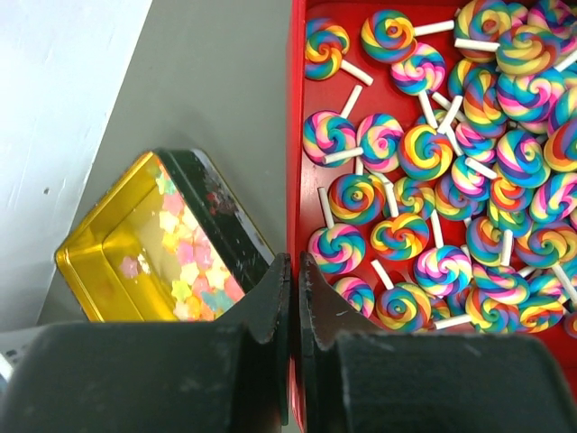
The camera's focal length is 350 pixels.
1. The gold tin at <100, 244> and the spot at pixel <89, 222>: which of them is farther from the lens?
the gold tin at <100, 244>
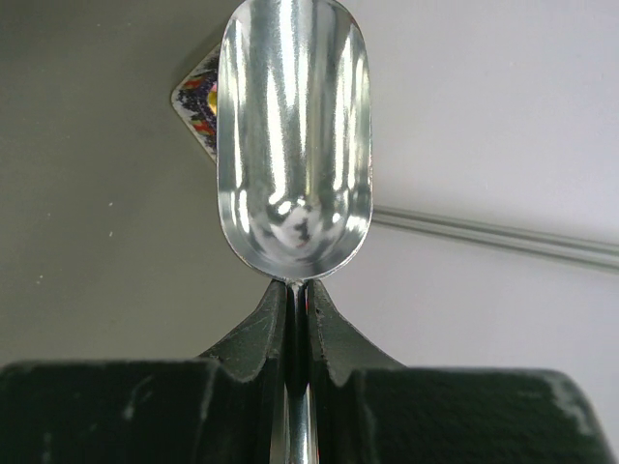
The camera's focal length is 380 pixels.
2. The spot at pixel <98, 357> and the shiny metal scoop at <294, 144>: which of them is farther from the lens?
the spot at pixel <98, 357>
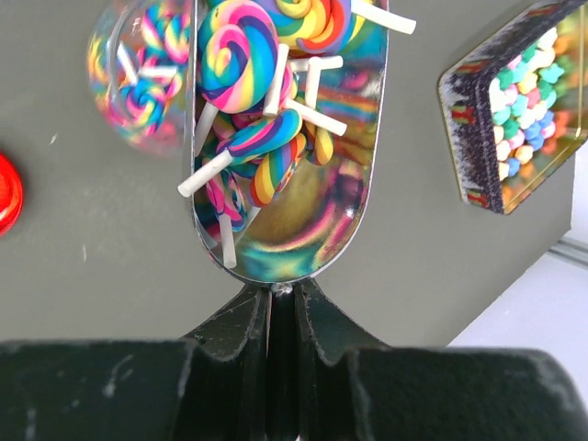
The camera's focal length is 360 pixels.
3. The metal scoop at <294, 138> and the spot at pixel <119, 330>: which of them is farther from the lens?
the spot at pixel <119, 330>
